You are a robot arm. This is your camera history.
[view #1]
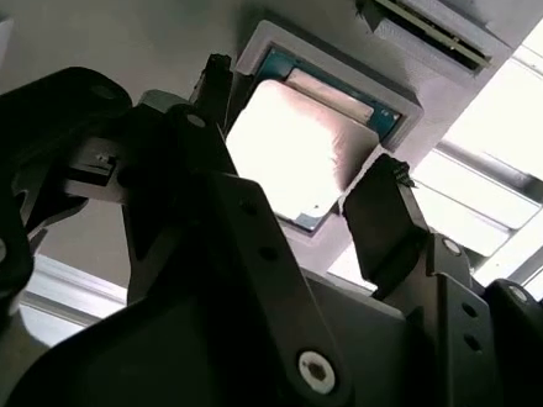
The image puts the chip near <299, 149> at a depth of 6 in.
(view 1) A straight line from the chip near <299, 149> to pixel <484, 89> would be 3 in long.
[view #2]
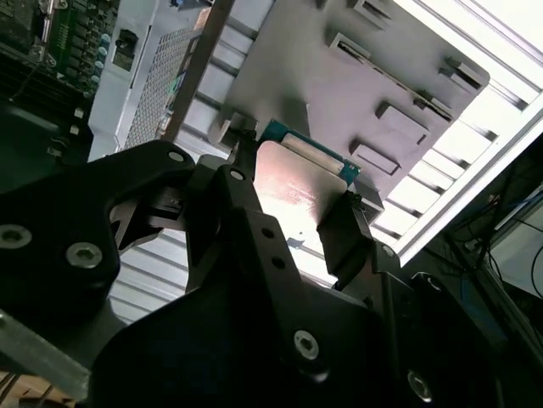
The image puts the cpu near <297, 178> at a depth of 6 in.
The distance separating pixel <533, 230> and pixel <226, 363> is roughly 62 in.
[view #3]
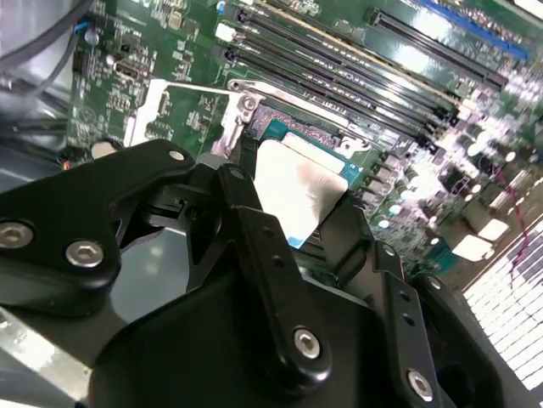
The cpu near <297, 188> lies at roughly 6 in from the camera.
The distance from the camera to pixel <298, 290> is 3 in.
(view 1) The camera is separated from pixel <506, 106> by 7 in.
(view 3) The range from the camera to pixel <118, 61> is 8 in.
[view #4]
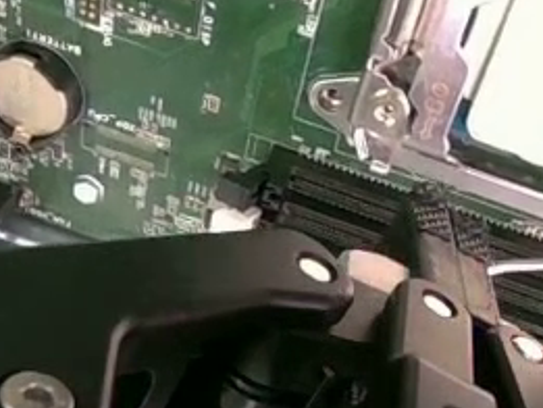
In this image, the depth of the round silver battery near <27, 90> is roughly 8 in.
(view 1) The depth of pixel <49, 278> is 9 in.
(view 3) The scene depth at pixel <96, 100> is 9 in.
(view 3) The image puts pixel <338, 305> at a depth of 3 in.
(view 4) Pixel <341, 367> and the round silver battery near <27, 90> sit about 5 in from each other.
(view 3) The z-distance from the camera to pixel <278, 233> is 3 in.
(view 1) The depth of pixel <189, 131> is 4 in.
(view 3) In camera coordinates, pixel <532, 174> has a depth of 9 in.
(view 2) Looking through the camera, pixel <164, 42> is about 8 in away.
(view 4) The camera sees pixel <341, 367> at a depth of 4 in.
